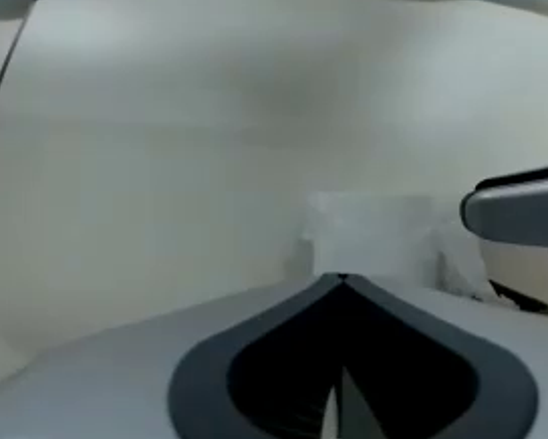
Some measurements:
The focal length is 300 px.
At what distance from the camera does the spot at pixel (x=176, y=301) appear? In m, please. Format: JSON
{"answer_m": 0.309}
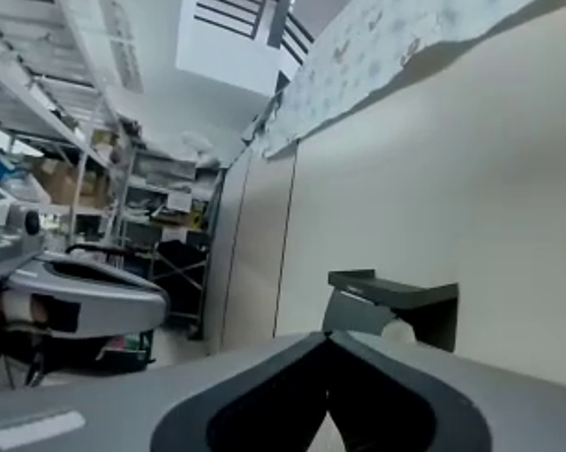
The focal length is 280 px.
At what distance from the camera does the spot at pixel (x=161, y=238) appear? In m, please. Format: JSON
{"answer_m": 3.339}
